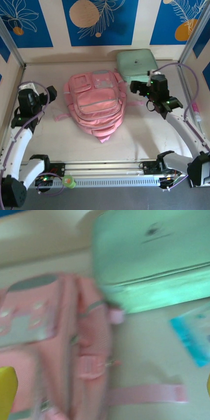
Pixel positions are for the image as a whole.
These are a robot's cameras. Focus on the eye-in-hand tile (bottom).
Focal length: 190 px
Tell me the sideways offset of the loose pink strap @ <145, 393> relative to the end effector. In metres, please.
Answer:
right 0.053m
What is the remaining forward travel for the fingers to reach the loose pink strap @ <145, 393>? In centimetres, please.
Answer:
about 14.3cm
